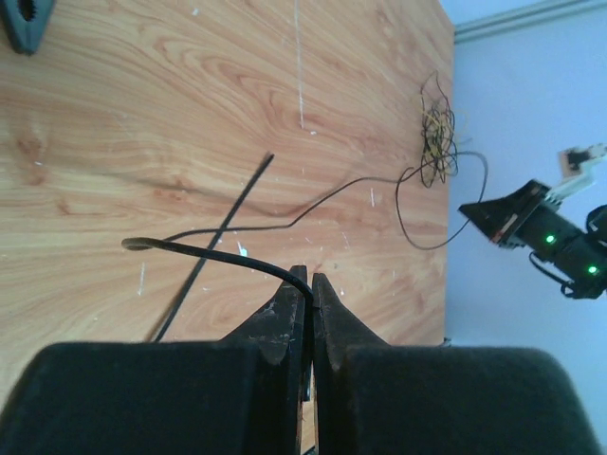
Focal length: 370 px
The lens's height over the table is 0.236 m.
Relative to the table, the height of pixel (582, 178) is 0.241 m.
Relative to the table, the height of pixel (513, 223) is 0.166 m.
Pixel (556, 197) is 0.213 m above the table.
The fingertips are 0.148 m off the table.
